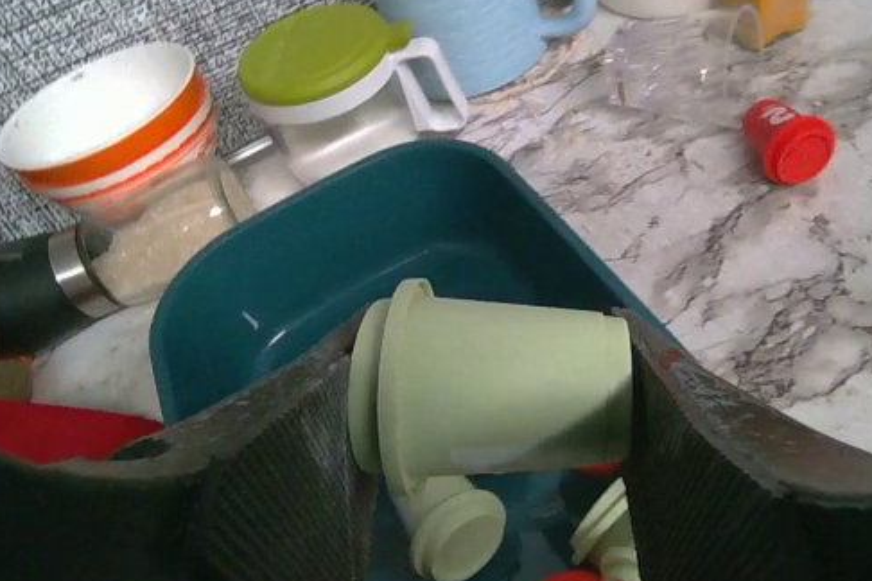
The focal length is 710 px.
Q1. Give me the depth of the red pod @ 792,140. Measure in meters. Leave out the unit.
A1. 0.330

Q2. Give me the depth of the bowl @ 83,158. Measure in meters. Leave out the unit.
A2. 0.353

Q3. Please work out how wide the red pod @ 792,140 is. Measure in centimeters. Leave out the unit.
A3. 4.4

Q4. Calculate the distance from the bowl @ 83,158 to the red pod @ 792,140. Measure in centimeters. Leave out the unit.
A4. 34.9

